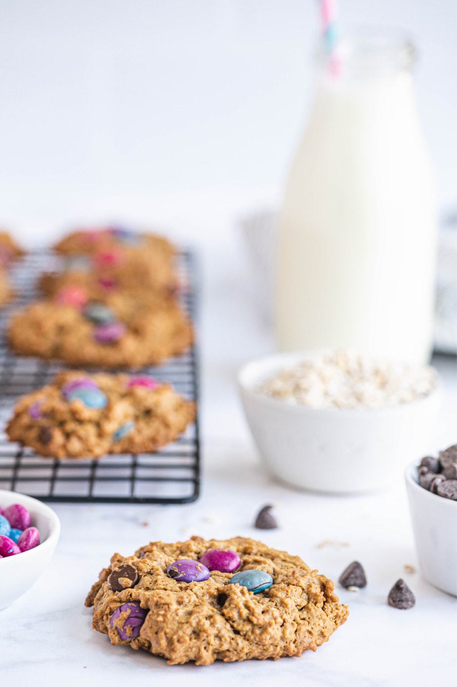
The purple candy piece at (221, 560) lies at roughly 474 millimeters from the camera.
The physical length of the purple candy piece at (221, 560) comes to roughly 15 millimeters.
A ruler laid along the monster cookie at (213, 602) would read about 88 millimeters.
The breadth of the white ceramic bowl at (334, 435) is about 76 millimeters.
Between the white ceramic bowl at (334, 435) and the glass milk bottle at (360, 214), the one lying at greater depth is the glass milk bottle.
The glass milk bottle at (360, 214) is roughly 77 millimeters across.
